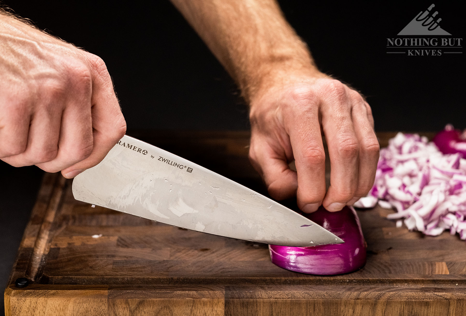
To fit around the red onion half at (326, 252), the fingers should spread 0.07 metres.
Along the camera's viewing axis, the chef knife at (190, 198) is 0.50 metres out.
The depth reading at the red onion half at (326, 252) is 0.50 metres.
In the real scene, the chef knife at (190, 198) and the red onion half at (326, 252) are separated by 0.11 metres, point to point.
